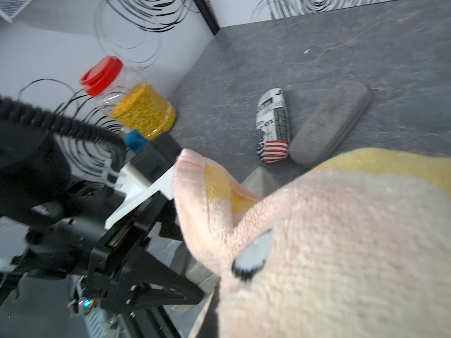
For horizontal centring in the photo, must the case located at (x=331, y=124) travel left or right?

Left

Is the flag located at (x=273, y=126) over 6.1 in wide?

No

